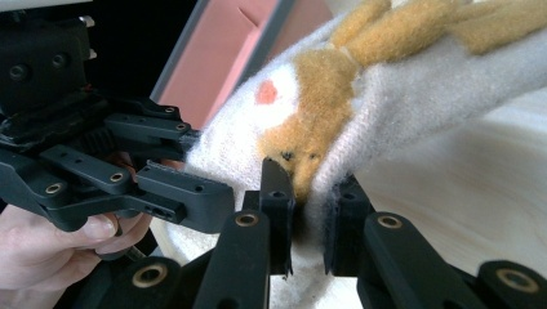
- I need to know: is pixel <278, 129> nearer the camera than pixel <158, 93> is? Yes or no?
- yes
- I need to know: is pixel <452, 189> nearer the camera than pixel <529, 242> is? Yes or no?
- no
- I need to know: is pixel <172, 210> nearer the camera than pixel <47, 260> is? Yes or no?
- yes
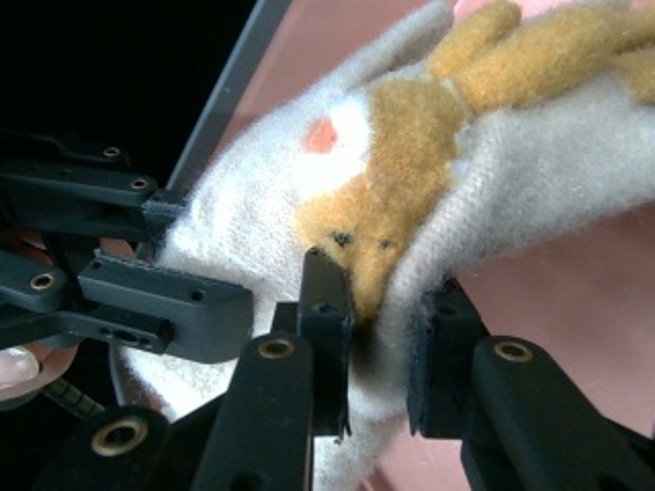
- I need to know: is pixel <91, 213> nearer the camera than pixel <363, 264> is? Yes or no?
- no
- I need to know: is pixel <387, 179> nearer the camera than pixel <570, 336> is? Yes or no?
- yes
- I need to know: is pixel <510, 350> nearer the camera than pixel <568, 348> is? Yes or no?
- yes
